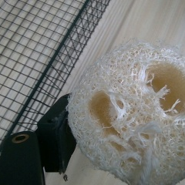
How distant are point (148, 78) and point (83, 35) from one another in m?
0.216

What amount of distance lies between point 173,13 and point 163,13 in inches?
0.64

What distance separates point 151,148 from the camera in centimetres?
6.0

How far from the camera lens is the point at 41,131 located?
0.072m

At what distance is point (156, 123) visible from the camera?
6.1cm

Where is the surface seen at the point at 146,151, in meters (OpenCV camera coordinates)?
(0.020, 0.022, 0.060)

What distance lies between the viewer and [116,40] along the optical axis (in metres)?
0.262

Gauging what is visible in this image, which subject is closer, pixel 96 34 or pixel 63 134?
pixel 63 134

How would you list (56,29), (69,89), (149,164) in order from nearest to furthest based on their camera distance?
(149,164) < (69,89) < (56,29)

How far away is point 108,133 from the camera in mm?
67

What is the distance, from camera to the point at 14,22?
0.279 meters

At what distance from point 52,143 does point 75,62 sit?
0.644 feet

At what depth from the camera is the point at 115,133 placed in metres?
0.066

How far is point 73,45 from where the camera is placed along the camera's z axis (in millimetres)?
260

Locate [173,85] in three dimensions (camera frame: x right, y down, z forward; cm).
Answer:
(3.6, -0.3, 6.9)

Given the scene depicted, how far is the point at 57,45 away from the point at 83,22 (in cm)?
5.6

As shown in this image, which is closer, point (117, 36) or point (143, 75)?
point (143, 75)
